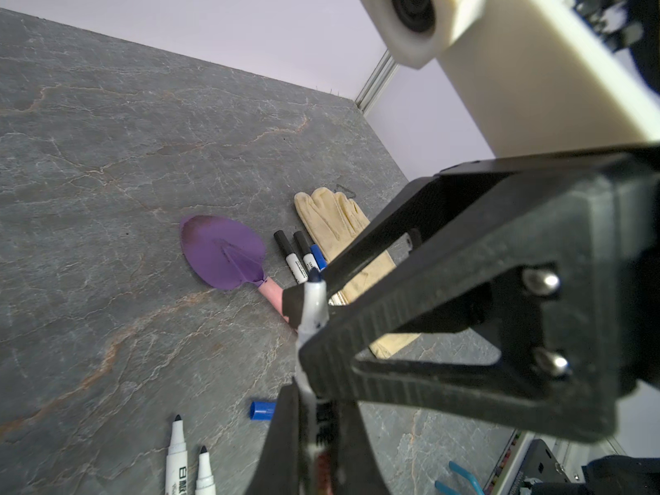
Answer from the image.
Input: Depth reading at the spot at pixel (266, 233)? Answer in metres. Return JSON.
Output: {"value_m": 0.352}
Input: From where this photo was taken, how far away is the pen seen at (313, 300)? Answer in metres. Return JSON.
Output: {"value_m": 0.091}
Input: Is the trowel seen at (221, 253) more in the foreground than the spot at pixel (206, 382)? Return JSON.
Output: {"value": false}
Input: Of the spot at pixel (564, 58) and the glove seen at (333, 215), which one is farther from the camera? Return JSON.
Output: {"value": "glove seen at (333, 215)"}
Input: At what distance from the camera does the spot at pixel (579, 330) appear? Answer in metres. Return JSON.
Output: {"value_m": 0.068}
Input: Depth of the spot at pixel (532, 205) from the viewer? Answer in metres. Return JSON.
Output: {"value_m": 0.064}
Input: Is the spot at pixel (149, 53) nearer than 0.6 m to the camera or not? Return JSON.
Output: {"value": true}
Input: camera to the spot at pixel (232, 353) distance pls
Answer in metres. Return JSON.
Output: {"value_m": 0.256}
